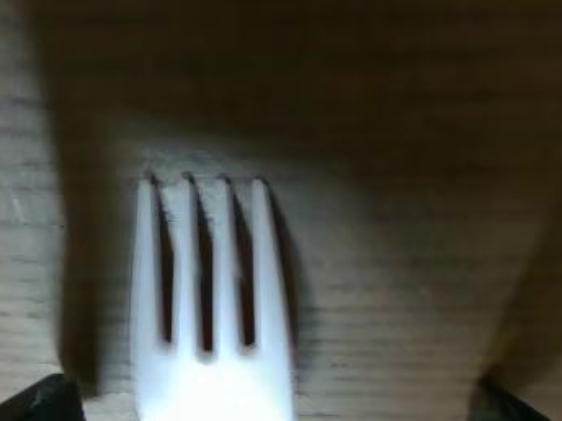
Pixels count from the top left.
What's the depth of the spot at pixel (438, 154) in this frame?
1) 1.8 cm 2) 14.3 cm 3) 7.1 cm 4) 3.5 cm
3)
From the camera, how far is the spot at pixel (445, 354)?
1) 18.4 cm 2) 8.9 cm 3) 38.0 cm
2)
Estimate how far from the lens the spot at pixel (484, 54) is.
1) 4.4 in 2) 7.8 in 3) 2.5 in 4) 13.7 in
3)
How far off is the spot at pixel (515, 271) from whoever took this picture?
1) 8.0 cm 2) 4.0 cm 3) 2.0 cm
1)
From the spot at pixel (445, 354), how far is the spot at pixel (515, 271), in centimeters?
1.9 cm
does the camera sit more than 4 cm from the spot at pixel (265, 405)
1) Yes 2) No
1)
